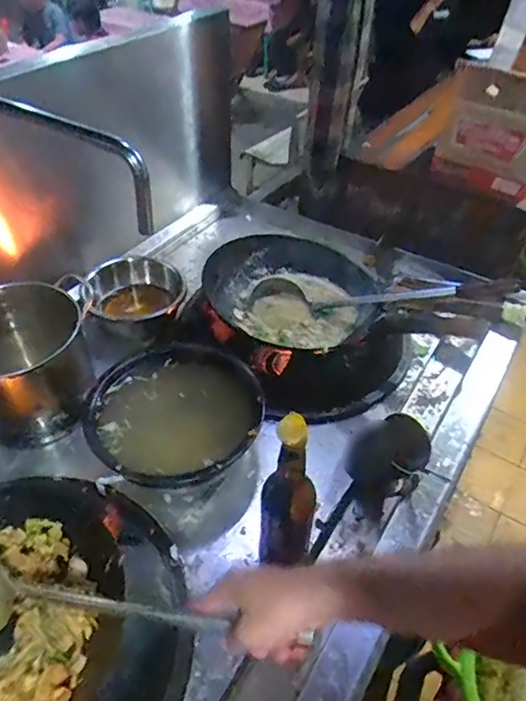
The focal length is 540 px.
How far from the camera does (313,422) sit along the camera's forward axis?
0.959 metres

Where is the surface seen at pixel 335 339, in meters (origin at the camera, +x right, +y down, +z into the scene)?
(0.139, -0.022, 1.019)

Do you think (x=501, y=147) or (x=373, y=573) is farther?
(x=501, y=147)

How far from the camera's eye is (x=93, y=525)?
0.690m

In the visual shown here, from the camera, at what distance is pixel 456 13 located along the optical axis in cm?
181.7

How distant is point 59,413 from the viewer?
868 mm

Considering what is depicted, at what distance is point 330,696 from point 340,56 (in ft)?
4.002

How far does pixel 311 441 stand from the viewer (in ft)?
3.021

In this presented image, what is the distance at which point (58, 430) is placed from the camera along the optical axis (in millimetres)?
887

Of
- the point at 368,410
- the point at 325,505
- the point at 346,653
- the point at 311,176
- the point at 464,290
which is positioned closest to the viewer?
the point at 346,653

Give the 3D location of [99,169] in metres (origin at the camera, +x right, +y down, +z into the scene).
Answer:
(-0.343, -0.381, 1.128)

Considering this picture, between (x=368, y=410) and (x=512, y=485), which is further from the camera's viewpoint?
(x=512, y=485)

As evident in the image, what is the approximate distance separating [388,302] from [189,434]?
44.2 centimetres

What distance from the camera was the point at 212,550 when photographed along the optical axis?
30.53 inches

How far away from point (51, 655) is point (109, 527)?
0.150 metres

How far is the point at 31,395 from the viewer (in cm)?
83.5

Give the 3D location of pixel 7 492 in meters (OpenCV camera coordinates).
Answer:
(-0.348, 0.193, 0.729)

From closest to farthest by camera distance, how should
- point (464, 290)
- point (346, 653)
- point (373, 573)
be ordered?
point (373, 573), point (346, 653), point (464, 290)

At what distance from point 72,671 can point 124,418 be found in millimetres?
356

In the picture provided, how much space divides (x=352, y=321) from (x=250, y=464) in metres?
0.354

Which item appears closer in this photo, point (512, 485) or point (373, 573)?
point (373, 573)

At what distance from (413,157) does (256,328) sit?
2.460 ft

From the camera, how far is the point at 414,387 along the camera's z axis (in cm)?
104.6
